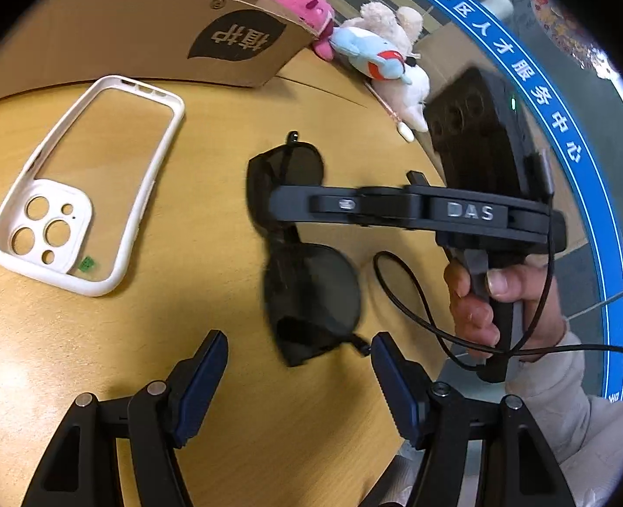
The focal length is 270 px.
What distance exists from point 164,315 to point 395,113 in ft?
2.007

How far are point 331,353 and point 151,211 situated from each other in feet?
0.446

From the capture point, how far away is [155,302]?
0.107m

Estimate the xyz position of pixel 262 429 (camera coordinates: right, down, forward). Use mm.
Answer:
(-24, 89, 113)

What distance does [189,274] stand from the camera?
12.4cm

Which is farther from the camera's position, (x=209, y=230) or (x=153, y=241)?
(x=209, y=230)

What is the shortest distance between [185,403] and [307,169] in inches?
5.62

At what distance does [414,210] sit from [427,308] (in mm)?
212

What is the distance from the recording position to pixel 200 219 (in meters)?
0.140

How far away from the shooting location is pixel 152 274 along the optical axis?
0.111 metres

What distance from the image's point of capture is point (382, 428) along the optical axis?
164 mm

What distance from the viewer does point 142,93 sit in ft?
0.454

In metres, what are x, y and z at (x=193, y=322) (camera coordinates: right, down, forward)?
(-0.056, 0.032, 0.116)

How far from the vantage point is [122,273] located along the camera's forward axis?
9.7cm

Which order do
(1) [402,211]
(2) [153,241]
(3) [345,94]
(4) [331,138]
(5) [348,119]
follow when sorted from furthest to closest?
1. (3) [345,94]
2. (5) [348,119]
3. (4) [331,138]
4. (2) [153,241]
5. (1) [402,211]

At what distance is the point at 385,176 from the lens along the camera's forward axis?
0.342 m

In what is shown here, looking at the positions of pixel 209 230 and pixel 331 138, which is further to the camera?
pixel 331 138

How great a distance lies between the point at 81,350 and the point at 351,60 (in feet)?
1.916

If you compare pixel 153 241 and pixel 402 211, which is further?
pixel 153 241

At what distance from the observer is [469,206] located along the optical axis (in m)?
0.082

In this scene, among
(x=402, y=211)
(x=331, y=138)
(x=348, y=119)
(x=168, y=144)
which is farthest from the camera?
(x=348, y=119)

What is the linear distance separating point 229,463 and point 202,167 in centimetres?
16.8

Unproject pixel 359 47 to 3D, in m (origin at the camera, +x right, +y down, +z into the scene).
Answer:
(0.097, -0.397, 0.401)
